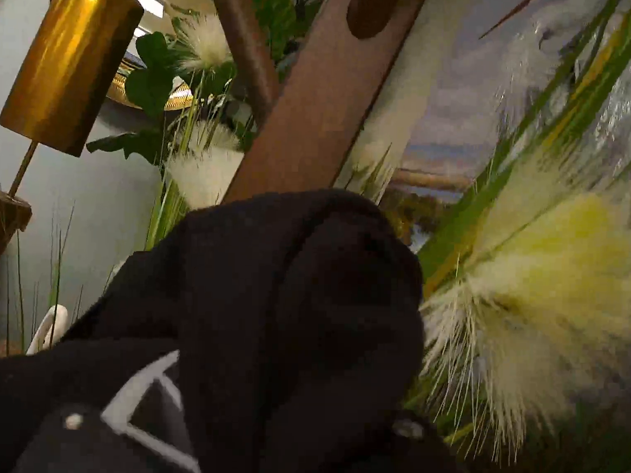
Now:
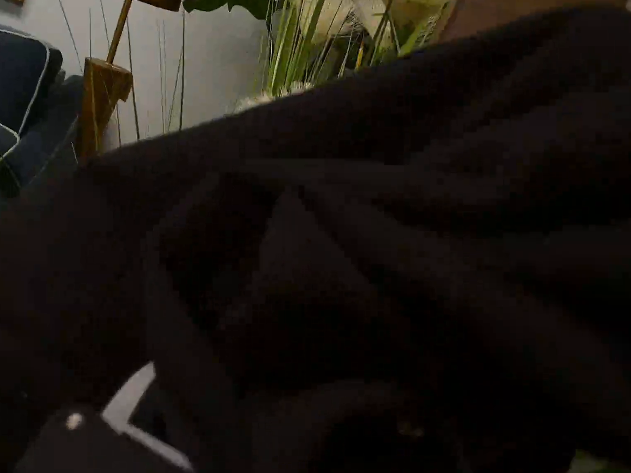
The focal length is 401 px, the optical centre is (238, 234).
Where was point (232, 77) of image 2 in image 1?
[131, 204]
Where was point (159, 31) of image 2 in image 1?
[65, 159]
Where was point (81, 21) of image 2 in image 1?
out of view
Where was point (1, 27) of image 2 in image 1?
out of view
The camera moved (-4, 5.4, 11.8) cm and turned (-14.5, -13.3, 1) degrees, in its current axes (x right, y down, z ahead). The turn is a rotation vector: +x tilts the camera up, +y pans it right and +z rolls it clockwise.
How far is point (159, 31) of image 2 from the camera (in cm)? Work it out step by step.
Same point in image 1: (65, 159)
Lens distortion: too large to triangulate
Depth by eye ≈ 135.5 cm
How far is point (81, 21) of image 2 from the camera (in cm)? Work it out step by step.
Same point in image 1: out of view, so can't triangulate
Depth by eye ≈ 130.6 cm
